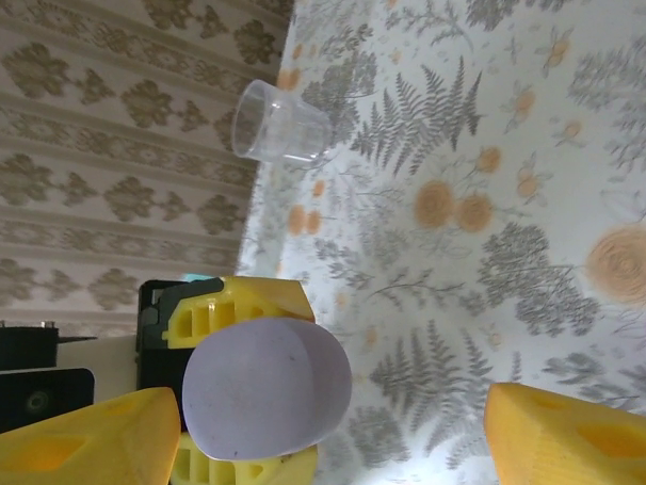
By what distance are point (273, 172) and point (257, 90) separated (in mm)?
150

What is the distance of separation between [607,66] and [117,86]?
580 millimetres

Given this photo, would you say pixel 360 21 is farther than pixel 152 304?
Yes

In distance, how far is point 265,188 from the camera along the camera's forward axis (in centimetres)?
60.2

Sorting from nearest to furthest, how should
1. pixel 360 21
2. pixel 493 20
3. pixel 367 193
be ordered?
1. pixel 493 20
2. pixel 367 193
3. pixel 360 21

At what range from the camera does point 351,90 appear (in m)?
0.455

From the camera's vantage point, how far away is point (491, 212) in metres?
0.292

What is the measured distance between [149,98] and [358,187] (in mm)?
376

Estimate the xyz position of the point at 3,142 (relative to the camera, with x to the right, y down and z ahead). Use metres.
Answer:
(-0.407, -0.128, 0.530)

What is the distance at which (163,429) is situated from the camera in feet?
0.280

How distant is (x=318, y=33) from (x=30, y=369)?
50.3cm

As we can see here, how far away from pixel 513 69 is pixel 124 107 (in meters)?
0.520

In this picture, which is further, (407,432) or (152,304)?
(407,432)

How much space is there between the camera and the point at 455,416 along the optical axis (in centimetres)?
29.4

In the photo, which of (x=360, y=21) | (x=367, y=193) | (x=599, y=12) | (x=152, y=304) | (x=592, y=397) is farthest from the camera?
(x=360, y=21)

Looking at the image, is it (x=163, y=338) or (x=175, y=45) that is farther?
(x=175, y=45)

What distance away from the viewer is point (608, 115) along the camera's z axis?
237mm

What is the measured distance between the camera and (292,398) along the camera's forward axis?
11.4cm

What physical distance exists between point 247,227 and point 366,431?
14.23 inches

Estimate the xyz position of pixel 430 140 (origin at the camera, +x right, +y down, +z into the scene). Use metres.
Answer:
(0.090, -0.086, 0.350)

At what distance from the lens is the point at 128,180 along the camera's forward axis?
2.021 ft

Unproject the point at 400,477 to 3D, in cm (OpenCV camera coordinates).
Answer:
(6.2, 18.8, 32.8)

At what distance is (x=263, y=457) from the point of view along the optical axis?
117 mm
